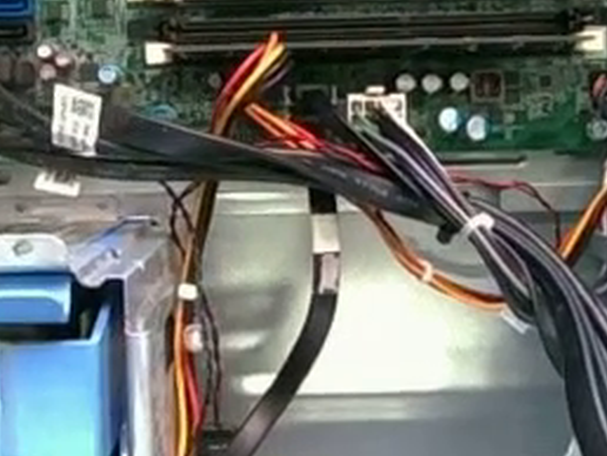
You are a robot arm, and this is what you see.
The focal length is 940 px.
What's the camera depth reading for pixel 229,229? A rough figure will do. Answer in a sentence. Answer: From the viewpoint of this photo, pixel 229,229 is 34 centimetres away.
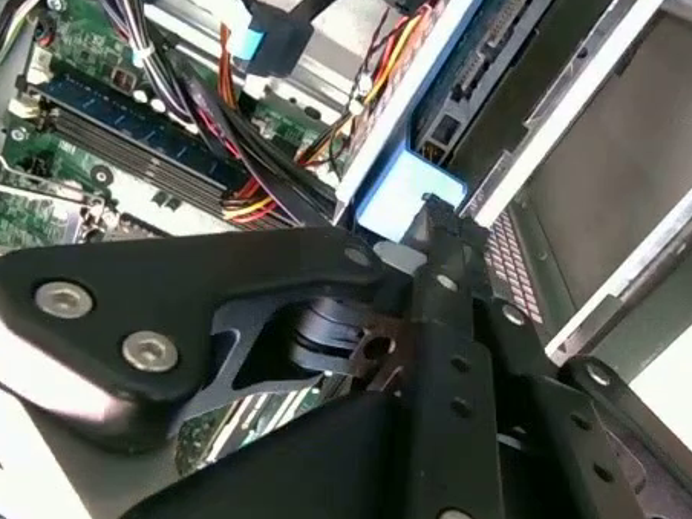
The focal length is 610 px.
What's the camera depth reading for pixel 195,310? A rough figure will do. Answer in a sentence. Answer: From the viewpoint of this photo, pixel 195,310 is 8 centimetres away.
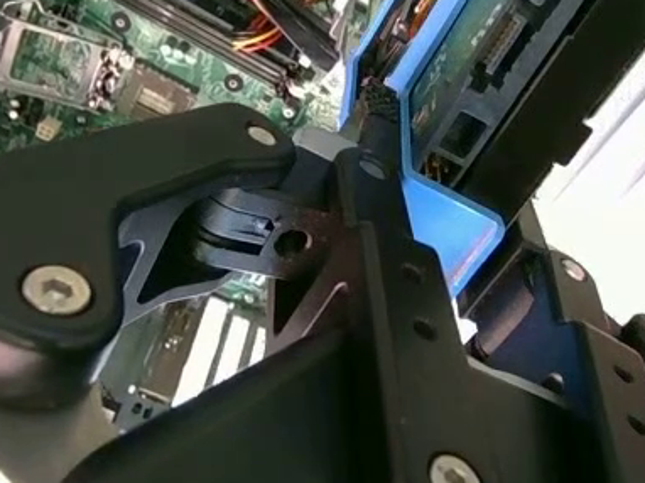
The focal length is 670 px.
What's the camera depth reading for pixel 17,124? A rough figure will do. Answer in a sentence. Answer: From the viewpoint of this photo, pixel 17,124 is 45 centimetres away.
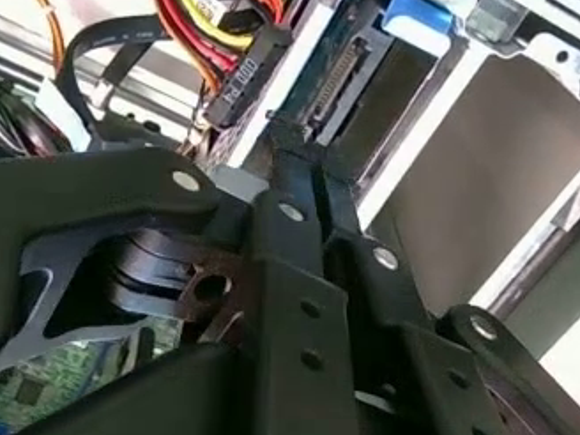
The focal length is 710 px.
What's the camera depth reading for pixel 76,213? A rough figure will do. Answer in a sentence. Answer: From the viewpoint of this photo, pixel 76,213 is 9 centimetres away.
